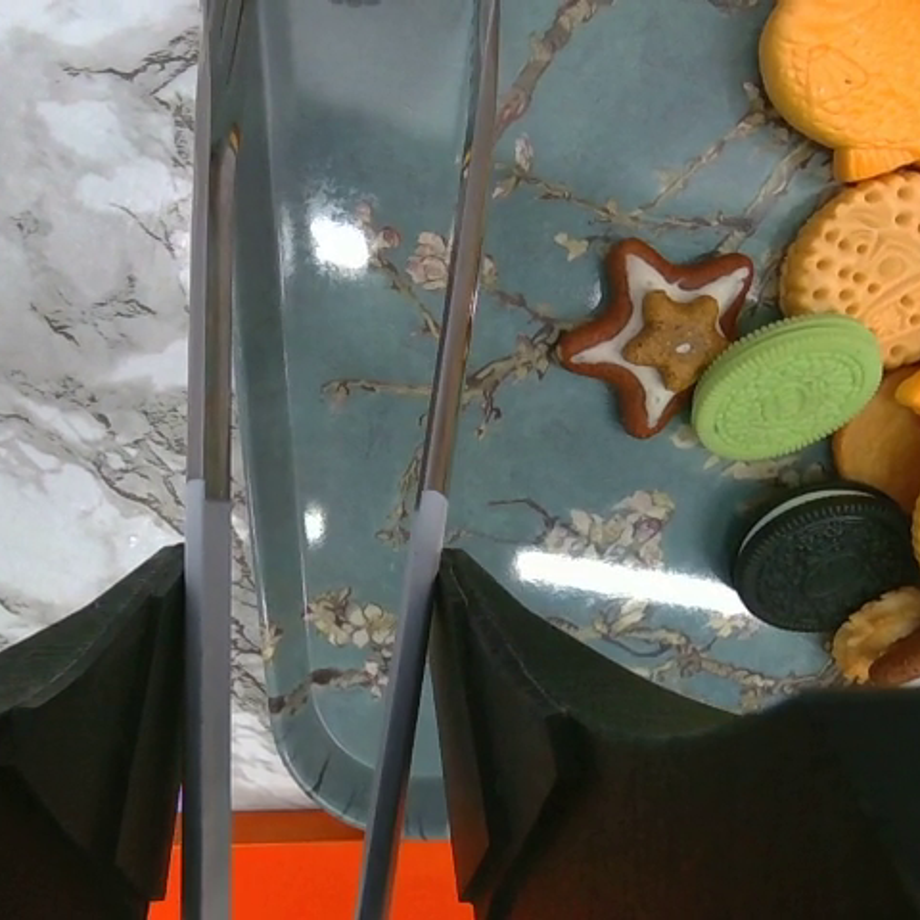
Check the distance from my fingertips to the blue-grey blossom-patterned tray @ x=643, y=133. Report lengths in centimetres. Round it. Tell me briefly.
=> About 14 cm straight-line.
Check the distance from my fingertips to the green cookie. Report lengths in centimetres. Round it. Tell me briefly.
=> About 13 cm straight-line.
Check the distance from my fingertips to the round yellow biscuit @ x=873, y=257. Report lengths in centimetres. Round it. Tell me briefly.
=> About 16 cm straight-line.
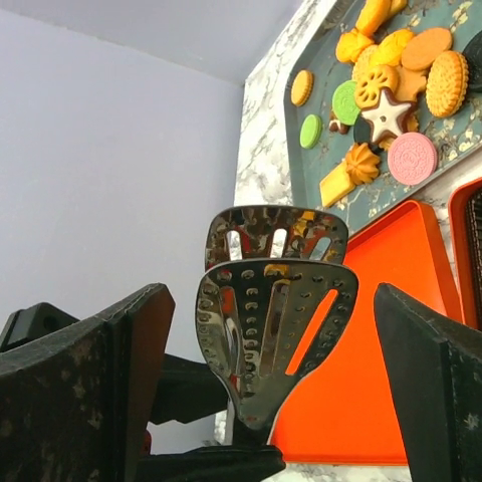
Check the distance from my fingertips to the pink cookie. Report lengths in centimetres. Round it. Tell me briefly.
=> About 23 cm straight-line.
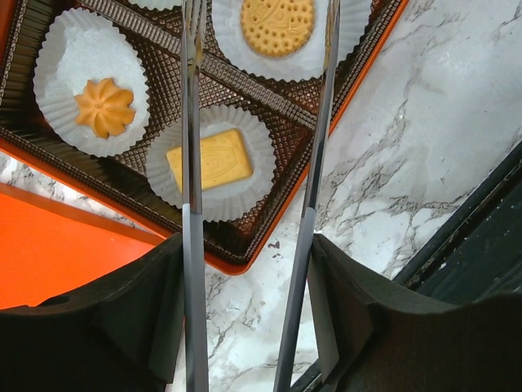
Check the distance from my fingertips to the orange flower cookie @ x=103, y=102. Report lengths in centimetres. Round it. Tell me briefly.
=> About 16 cm straight-line.
